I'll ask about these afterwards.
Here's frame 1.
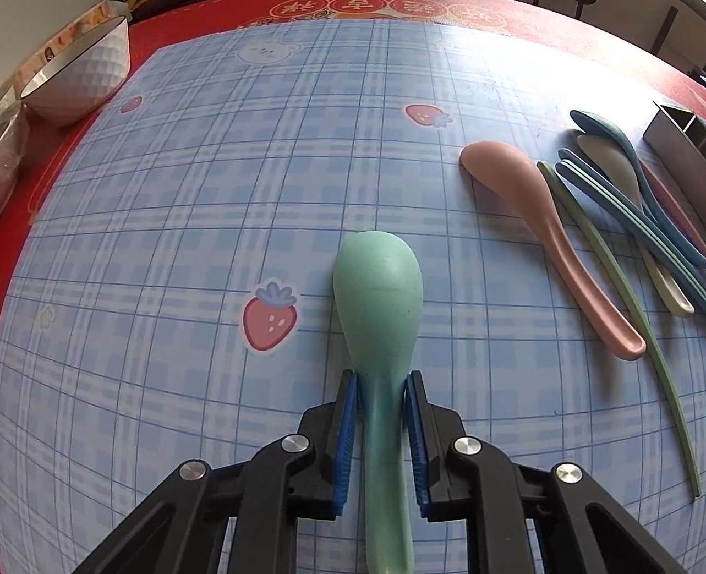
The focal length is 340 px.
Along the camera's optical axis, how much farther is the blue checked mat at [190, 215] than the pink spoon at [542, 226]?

The offset in depth of the blue checked mat at [190, 215] relative to the pink spoon at [542, 226] is 24 millimeters.

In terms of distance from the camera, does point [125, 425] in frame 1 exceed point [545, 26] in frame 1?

no

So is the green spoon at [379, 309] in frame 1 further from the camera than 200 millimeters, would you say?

no

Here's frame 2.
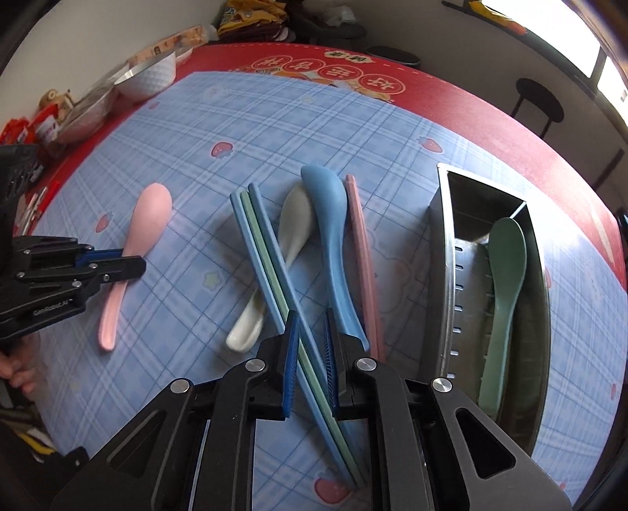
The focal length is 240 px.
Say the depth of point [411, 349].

Measured from the camera, point [411, 349] is 139 millimeters away.

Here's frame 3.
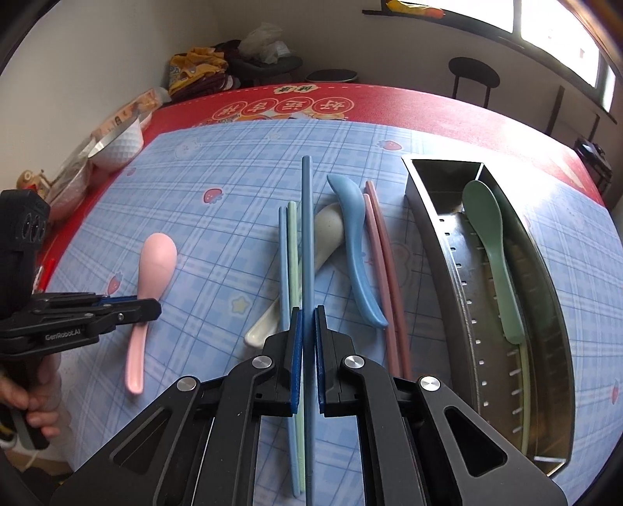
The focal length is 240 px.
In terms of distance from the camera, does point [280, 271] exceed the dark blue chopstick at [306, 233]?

yes

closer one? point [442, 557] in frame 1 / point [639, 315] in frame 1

Comparing point [442, 557] in frame 1 and point [639, 315] in frame 1, the smaller distance from the camera belongs to point [442, 557] in frame 1.

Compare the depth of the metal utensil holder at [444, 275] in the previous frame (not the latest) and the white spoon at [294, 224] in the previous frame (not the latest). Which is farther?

Of the pair the metal utensil holder at [444, 275] in the previous frame (not the latest) and the white spoon at [294, 224] in the previous frame (not the latest), the one farther out is the white spoon.

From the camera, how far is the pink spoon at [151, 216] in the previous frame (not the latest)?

Measured from the camera, the pink spoon at [151, 216] in the previous frame (not the latest) is 161 millimeters away.

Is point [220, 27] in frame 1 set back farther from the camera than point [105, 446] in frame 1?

yes

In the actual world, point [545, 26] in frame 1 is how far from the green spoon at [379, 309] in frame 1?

Straight-line distance, point [545, 26] in frame 1 to the green spoon at [379, 309] in frame 1: 464 millimeters.

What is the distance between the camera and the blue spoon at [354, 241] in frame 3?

Seen from the camera, the blue spoon at [354, 241] in frame 3 lies at a depth of 178 millimeters.

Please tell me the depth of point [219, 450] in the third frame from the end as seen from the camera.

From where the picture was taken, point [219, 450] in the third frame from the end is about 120 millimeters away.

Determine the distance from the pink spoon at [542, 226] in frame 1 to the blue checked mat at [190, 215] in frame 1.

The segment joining the pink spoon at [542, 226] in frame 1 and the blue checked mat at [190, 215] in frame 1 has a length of 185 millimeters.

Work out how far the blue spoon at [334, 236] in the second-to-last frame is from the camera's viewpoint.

From the lens, the blue spoon at [334, 236] in the second-to-last frame is about 159 millimeters away.

